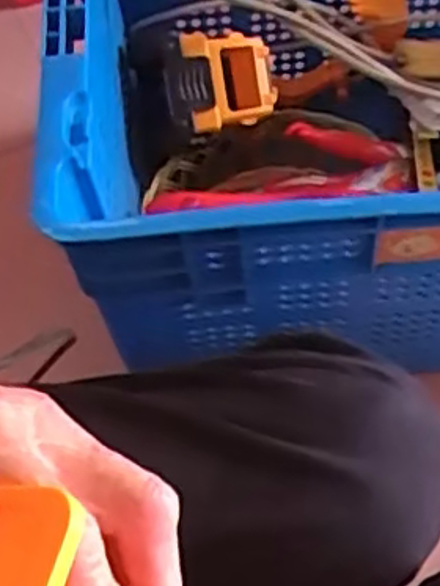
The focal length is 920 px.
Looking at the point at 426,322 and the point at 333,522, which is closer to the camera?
the point at 333,522

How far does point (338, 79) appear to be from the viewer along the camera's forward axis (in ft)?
3.05

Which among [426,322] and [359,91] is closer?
[426,322]

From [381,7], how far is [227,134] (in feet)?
0.61

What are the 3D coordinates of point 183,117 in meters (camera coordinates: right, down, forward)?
(-0.030, -0.148, 0.780)

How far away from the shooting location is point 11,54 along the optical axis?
104.4 cm

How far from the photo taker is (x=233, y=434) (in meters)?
0.35

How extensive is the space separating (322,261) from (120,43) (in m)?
0.30

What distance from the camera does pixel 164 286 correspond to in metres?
0.65

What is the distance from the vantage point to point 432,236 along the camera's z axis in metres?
0.61

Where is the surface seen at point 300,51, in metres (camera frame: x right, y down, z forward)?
(0.083, -0.245, 0.935)

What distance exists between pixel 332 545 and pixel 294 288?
33.6 cm

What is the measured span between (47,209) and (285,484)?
305 millimetres

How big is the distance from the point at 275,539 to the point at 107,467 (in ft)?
0.34

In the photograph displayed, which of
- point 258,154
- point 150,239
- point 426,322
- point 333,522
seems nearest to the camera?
point 333,522

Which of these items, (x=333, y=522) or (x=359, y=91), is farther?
(x=359, y=91)

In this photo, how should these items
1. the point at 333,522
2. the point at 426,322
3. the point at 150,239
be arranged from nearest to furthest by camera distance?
the point at 333,522, the point at 150,239, the point at 426,322

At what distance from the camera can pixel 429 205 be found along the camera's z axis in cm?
56.8

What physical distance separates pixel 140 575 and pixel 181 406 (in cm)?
10.1

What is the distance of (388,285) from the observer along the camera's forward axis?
678 mm

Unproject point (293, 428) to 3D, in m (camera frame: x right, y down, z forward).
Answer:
(0.029, 0.053, 0.353)

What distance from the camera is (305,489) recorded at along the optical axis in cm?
34.6

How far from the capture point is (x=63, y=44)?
0.65 m
